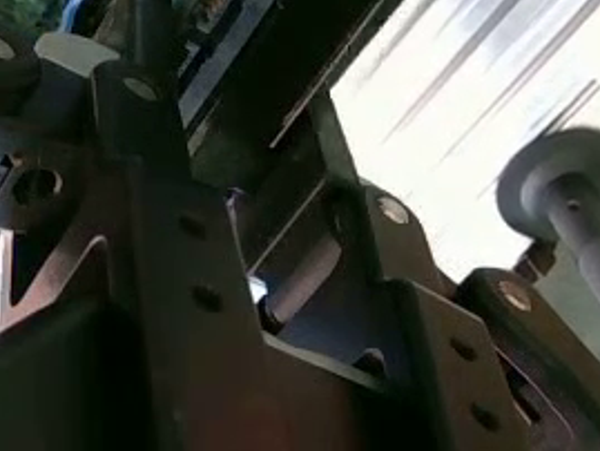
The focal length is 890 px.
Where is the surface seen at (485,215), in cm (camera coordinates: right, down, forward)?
(11.7, -0.8, 60.0)

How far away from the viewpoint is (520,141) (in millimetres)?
566

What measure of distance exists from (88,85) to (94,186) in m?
0.022

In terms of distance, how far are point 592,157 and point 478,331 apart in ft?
1.613

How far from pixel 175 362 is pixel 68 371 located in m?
0.010

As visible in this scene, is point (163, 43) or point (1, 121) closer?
point (1, 121)

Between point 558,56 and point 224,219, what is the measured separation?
472 millimetres

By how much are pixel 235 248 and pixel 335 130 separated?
2.10 inches

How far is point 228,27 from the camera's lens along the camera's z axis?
13.2 centimetres

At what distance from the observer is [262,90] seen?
0.445 feet

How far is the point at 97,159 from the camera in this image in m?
0.104

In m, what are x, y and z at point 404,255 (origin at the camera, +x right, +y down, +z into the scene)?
(0.013, 0.004, 0.119)

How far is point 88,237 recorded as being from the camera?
9.5cm

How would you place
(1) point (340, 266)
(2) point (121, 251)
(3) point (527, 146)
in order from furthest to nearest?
(3) point (527, 146) → (1) point (340, 266) → (2) point (121, 251)

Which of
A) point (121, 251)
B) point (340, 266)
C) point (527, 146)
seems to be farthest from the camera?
point (527, 146)

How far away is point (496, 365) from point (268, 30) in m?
0.059

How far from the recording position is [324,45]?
13.4 cm

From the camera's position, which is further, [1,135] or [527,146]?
[527,146]

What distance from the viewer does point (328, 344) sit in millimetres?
119

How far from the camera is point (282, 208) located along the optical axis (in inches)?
5.42

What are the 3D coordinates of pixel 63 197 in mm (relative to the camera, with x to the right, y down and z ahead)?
(-30, -3, 111)

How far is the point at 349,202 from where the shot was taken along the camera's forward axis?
12.9cm
